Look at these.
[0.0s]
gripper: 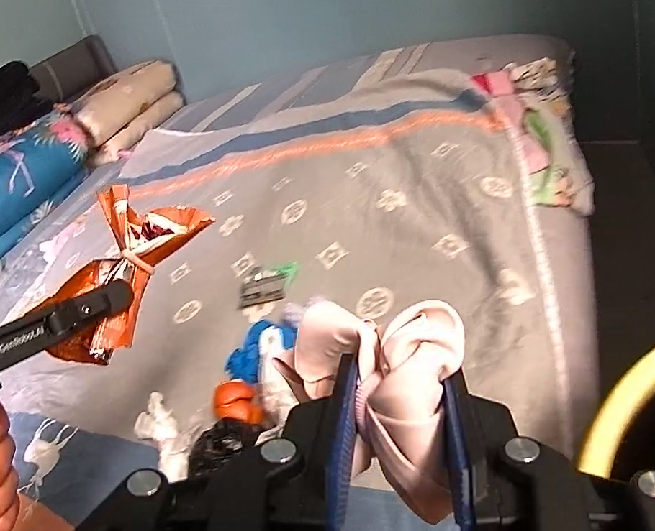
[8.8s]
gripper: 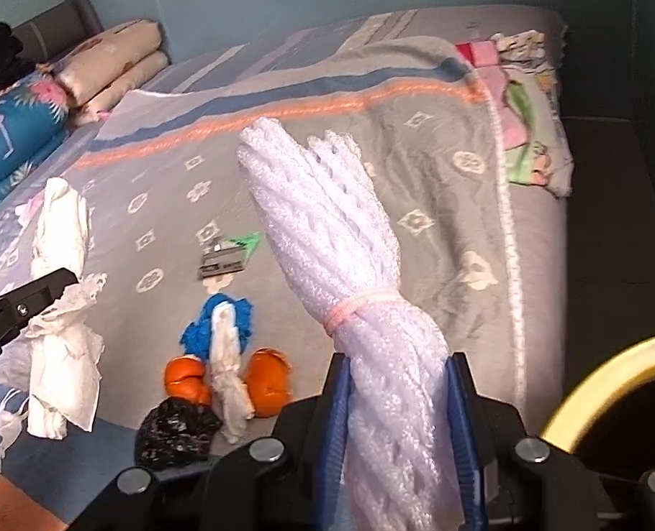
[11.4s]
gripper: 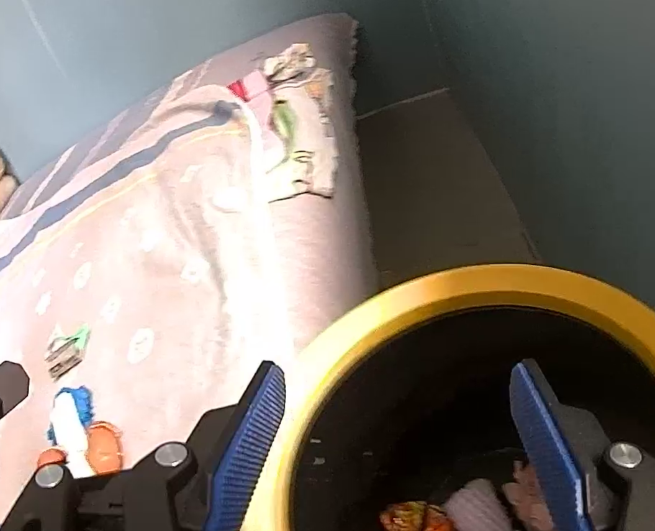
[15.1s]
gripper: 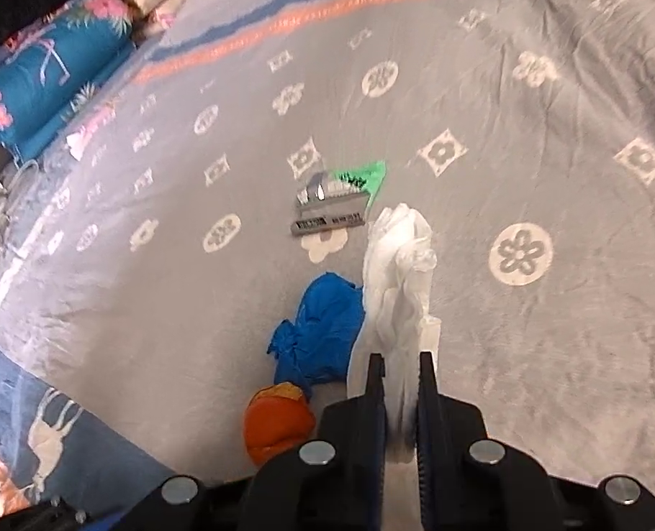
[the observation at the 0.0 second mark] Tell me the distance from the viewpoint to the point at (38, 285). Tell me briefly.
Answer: Estimated at 94.4 centimetres.
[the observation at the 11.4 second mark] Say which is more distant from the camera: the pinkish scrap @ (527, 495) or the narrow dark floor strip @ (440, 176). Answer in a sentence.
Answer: The narrow dark floor strip lies farther out.
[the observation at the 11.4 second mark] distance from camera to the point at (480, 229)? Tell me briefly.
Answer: Roughly 105.8 centimetres.
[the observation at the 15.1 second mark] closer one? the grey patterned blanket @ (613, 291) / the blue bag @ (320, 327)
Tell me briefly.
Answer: Looks like the grey patterned blanket.
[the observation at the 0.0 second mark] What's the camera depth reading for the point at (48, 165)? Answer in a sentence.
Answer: That's 140.7 centimetres.
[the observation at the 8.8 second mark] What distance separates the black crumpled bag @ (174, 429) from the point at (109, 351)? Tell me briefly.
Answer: Just about 24.1 centimetres.
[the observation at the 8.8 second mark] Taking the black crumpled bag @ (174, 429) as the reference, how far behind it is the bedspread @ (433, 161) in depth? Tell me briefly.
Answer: 19.7 centimetres.
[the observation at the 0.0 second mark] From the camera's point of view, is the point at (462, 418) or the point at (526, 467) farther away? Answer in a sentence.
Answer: The point at (462, 418) is more distant.
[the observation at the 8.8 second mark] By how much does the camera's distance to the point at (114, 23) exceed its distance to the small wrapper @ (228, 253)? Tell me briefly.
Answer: 147.2 centimetres.
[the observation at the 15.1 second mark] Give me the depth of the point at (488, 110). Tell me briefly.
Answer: Roughly 34.4 centimetres from the viewpoint.
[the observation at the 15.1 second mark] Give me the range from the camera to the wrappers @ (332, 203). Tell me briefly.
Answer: Roughly 33.2 centimetres from the viewpoint.
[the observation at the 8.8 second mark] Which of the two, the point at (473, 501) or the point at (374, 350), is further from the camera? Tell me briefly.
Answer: The point at (374, 350), by depth.
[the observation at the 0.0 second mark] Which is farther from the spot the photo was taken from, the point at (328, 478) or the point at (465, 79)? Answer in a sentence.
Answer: It would be the point at (465, 79).
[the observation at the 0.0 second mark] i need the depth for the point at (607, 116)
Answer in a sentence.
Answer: I'd say 139.6 centimetres.
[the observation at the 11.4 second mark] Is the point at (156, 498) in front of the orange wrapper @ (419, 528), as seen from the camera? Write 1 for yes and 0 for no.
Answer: 1
